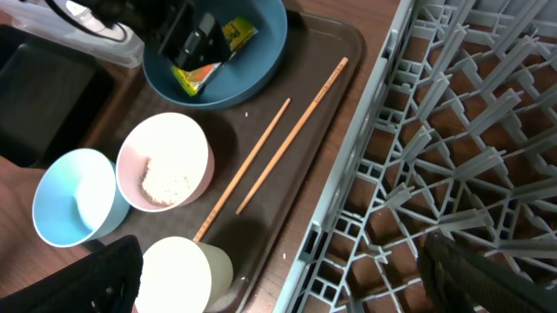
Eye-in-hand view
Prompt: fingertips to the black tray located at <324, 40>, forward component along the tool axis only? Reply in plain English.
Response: In the pointing direction, the distance still to close between the jaws and the black tray located at <324, 40> is 0.343 m.

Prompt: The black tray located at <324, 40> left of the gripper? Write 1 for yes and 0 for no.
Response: 0

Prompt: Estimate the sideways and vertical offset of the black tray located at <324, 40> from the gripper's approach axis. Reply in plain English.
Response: To line the gripper up with the black tray located at <324, 40> in its own frame, it should move 0.063 m to the right and 0.054 m up.

